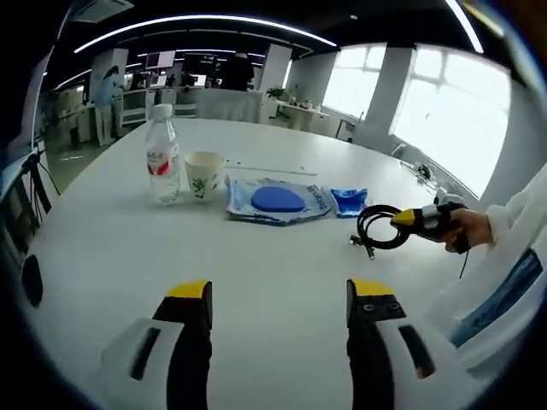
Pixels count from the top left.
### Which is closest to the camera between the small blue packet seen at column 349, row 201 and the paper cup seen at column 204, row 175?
It's the paper cup.

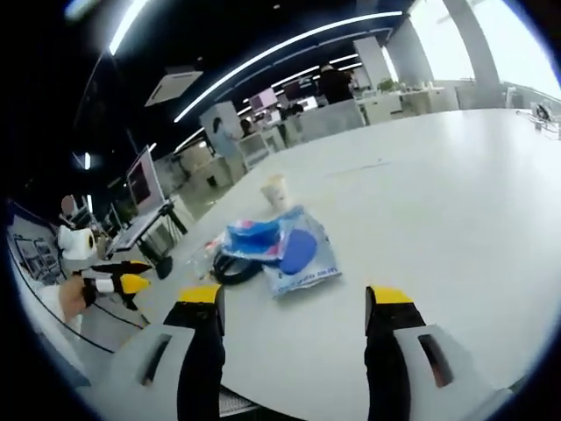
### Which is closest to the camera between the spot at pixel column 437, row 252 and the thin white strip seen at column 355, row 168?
It's the spot at pixel column 437, row 252.

